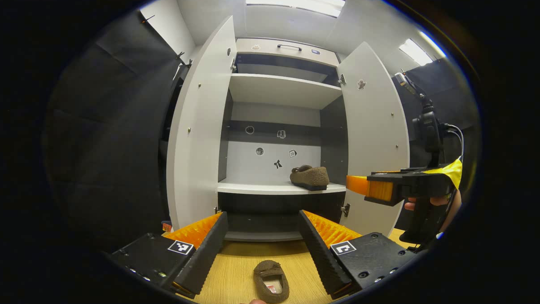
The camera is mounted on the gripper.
Prompt: For the log: distance between the spot at pixel 216,96 and the shelf at 263,189, in cm?
Response: 35.5

Prompt: Along the viewing direction, how far away is the shelf at 263,189, in cm?
Response: 45.5

Prompt: Now find how far the spot at pixel 276,109 is from the spot at pixel 346,246. In cm, please.
Response: 74.6

Prompt: How much farther off is the spot at pixel 208,50 than the spot at pixel 190,84, in cm?
Response: 2.8

Prompt: From the camera, how far is the spot at pixel 276,109, in cm?
Response: 73.3

Prompt: What's the as-the-crow-flies distance from the spot at pixel 208,50 to the spot at pixel 199,184, in cm?
Response: 33.0

Prompt: Pick the farther one: the spot at pixel 328,252 or the spot at pixel 199,184.
Response: spot at pixel 199,184

